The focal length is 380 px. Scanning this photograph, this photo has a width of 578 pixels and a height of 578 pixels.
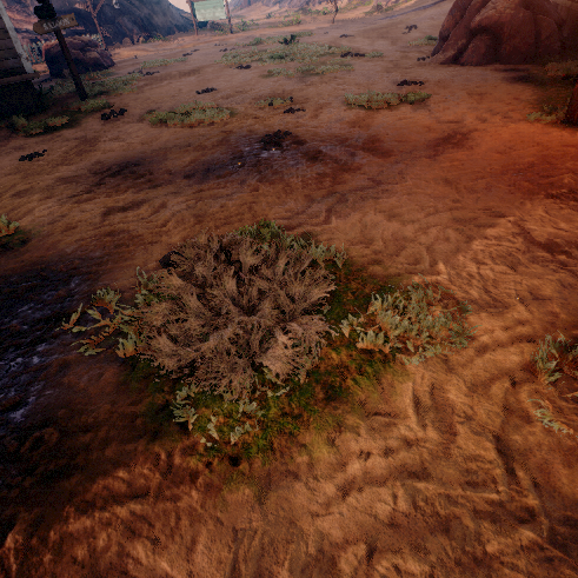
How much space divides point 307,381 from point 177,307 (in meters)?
1.06

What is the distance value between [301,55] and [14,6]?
19.7m

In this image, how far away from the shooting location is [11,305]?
3624 millimetres

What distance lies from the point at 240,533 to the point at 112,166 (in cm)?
635

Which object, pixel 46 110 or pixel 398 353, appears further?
pixel 46 110

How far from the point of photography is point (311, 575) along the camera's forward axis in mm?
1770

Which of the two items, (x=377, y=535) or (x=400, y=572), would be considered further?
(x=377, y=535)

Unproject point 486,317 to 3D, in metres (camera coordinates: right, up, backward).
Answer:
(1.53, -0.21, -2.92)

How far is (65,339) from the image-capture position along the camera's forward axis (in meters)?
3.13

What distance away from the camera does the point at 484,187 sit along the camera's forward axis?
4610mm

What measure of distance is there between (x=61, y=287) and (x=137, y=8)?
103 feet

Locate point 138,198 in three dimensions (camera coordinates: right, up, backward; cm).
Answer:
(-213, 129, -530)

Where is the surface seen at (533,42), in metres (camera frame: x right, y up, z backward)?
(6.30, 6.34, -9.50)

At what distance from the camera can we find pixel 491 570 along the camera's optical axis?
1731mm

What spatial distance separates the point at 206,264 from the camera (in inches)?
126

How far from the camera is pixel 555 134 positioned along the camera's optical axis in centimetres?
567

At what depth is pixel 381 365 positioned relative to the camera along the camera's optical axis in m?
2.64

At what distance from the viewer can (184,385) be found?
262 cm

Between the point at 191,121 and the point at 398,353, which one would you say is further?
the point at 191,121

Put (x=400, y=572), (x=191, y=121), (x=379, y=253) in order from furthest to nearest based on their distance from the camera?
(x=191, y=121) → (x=379, y=253) → (x=400, y=572)

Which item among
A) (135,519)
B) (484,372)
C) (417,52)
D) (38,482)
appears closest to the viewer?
(135,519)

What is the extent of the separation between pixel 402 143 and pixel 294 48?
12731mm

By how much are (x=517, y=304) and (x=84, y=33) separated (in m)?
30.0
